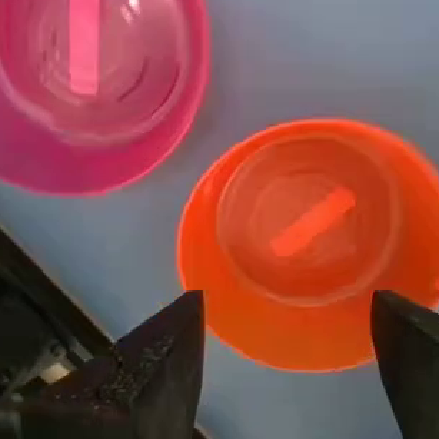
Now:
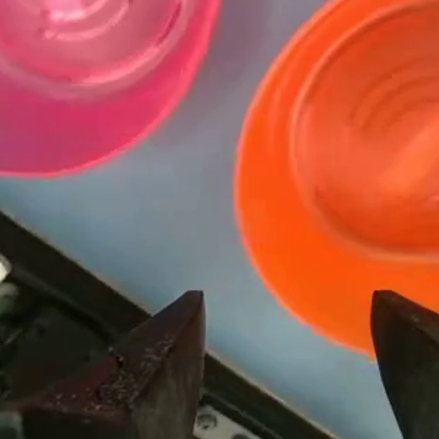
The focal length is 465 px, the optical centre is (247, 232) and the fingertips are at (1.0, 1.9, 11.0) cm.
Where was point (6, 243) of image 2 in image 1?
out of view
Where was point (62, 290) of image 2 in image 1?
[23, 283]
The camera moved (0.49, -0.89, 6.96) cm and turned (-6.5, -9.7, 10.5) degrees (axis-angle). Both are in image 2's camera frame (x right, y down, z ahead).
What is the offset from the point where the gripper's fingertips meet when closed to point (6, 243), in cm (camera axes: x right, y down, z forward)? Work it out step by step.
In image 1: out of view, so can't triangulate
Depth by eye ≈ 18.3 cm
Right of the camera = (x − centre x) × depth ÷ focal length = (6 − 247) × 18.3 ÷ 465 = -9.5 cm
Down from the camera = (y − centre y) × depth ÷ focal length = (243 − 232) × 18.3 ÷ 465 = 0.4 cm
From the fingertips = (right, down, depth) − fingertips = (-9.5, 0.4, 18.3) − (1.0, 1.9, 11.0) = (-10.5, -1.5, 7.3) cm
Would closing now pinch that exact spot? no
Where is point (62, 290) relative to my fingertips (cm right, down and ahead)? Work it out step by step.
In image 1: (23, 283)
Lens distortion: small
With the camera's turn undone = (23, 283) rotated by (6.5, 9.7, -10.5) degrees = (122, 259)
Disparity in x = 122 − 62 = 60 px
Pixels from centre = 122 − 247 = -125 px
Depth = (focal length × move right − pixels from centre × move ahead) ÷ disparity = (465 × 0.49 − (-125) × 6.96) ÷ 60 = (227.85 − (-870)) ÷ 60 = 1097.85 ÷ 60 = 18.3 cm
Right of the camera = (x − centre x) × depth ÷ focal length = (62 − 247) × 18.3 ÷ 465 = -7.3 cm
Down from the camera = (y − centre y) × depth ÷ focal length = (290 − 232) × 18.3 ÷ 465 = 2.3 cm
From the fingertips = (right, down, depth) − fingertips = (-7.3, 2.3, 18.3) − (1.0, 1.9, 11.0) = (-8.3, 0.4, 7.3) cm
Would closing now pinch that exact spot? no
